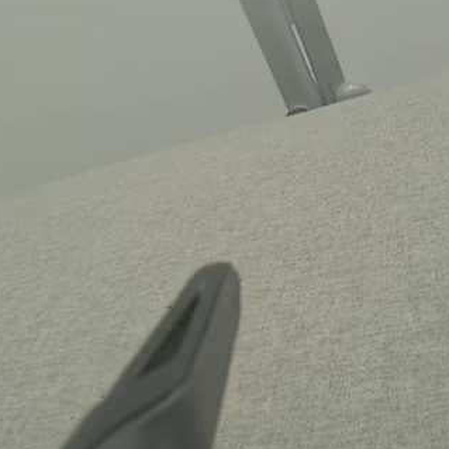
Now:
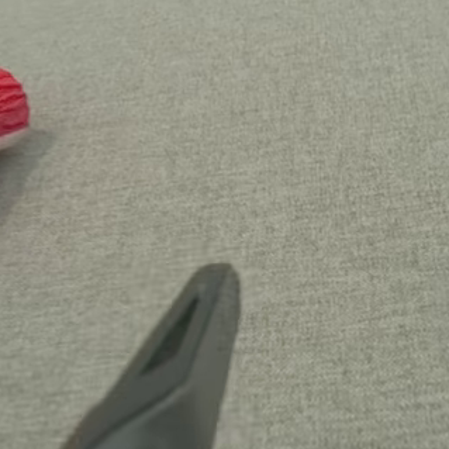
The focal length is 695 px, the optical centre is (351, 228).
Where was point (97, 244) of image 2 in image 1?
[364, 388]
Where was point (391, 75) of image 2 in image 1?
out of view
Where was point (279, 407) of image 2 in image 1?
out of view
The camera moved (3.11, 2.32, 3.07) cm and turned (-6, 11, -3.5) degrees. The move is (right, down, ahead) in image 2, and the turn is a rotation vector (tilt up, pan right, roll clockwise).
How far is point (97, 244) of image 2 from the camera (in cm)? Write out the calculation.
Same point in image 1: (364, 388)
Lens distortion: small
Corrected for the turn = (364, 388) rotated by (6, -11, 3.5) degrees = (223, 311)
Disparity in x = 223 - 97 = 126 px
Pixels from centre = 223 - 351 = -128 px
Depth = (focal length * move right - pixels from centre * move ahead) / disparity = (695 * 3.11 - (-128) * 3.07) / 126 = (2161.45 - (-392.96)) / 126 = 2554.41 / 126 = 20.3 cm
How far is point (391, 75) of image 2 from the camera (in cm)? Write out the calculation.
Same point in image 1: out of view, so can't triangulate
Depth ~ 24.6 cm
